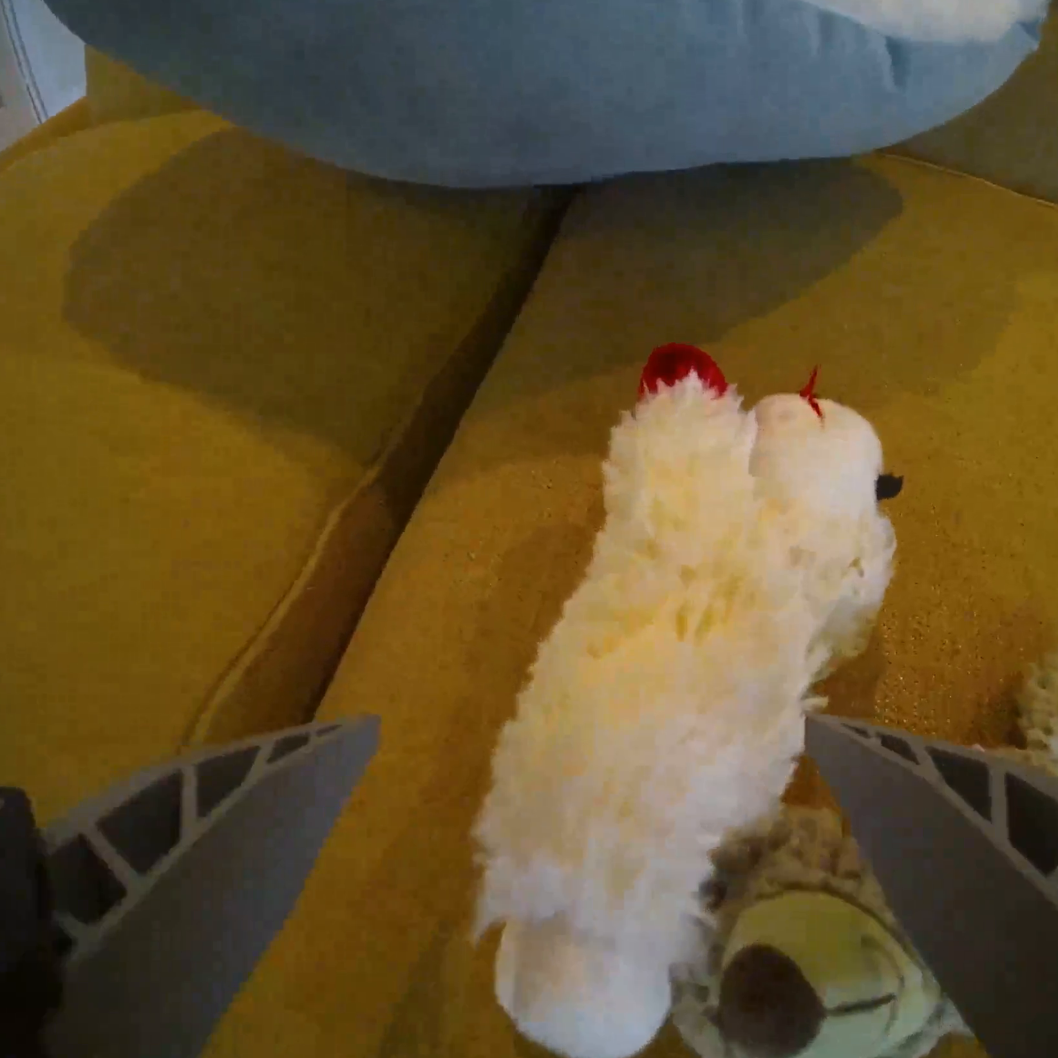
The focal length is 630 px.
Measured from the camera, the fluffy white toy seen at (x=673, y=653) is 11.5cm away.
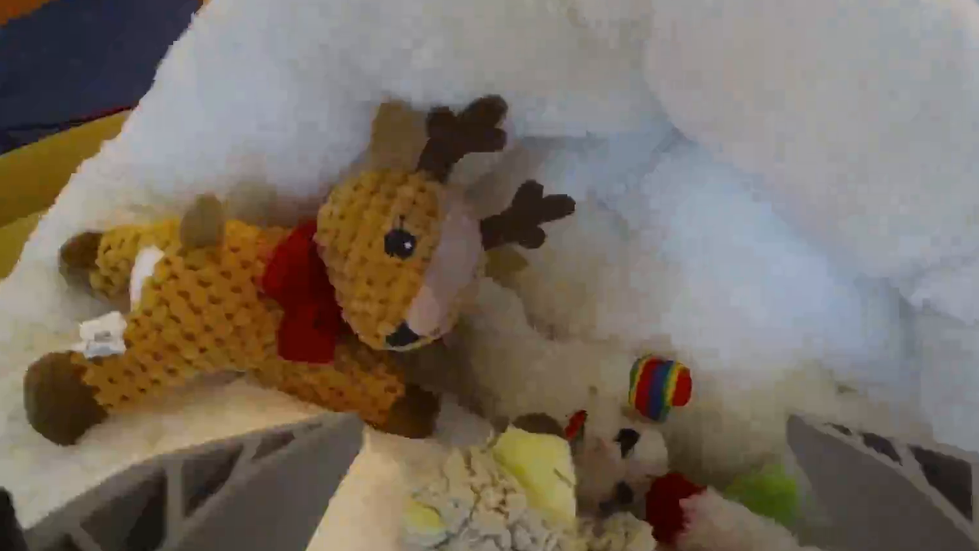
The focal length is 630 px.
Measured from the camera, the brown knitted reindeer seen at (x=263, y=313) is 22.3cm away.
